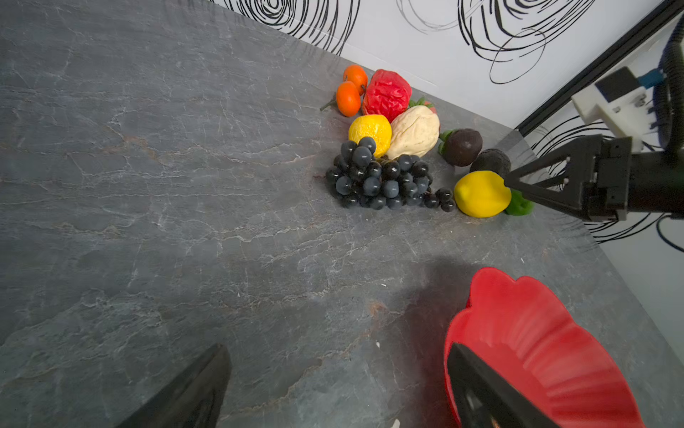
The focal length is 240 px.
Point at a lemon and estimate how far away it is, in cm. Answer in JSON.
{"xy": [371, 125], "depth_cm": 29.0}
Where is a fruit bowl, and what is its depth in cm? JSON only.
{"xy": [514, 324], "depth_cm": 27.2}
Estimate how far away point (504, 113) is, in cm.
69.3
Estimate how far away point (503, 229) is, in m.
0.399
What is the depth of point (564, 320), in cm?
26.5
